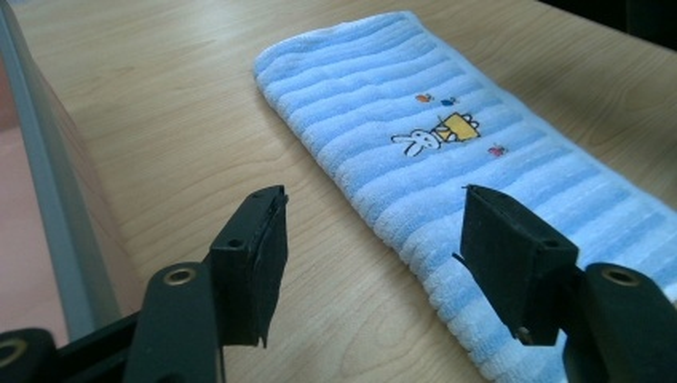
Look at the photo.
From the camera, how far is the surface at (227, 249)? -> Seen from the camera, the surface at (227, 249) lies at a depth of 2.7 inches.
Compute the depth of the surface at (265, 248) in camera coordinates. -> The surface at (265, 248) appears at a camera distance of 3.1 inches.
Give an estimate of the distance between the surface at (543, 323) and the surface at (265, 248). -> The direct distance between the surface at (543, 323) and the surface at (265, 248) works out to 2.5 inches.
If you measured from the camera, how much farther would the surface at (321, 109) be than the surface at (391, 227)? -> How much farther the surface at (321, 109) is than the surface at (391, 227) from the camera: 2.1 inches.
